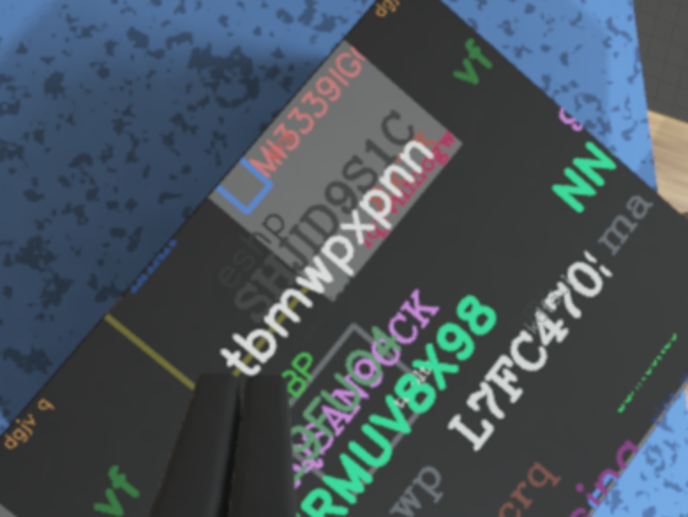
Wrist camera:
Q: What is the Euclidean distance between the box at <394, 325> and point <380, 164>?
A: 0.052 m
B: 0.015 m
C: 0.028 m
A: A
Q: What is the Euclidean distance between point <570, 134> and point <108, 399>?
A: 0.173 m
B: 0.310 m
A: A
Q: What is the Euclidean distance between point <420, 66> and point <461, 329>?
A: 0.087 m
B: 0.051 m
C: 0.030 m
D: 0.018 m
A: A
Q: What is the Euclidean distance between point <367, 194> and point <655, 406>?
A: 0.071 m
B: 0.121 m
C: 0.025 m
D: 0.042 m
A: B
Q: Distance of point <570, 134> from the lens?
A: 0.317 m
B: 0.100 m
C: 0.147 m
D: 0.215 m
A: D
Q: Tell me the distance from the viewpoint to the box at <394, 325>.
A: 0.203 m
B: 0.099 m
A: A
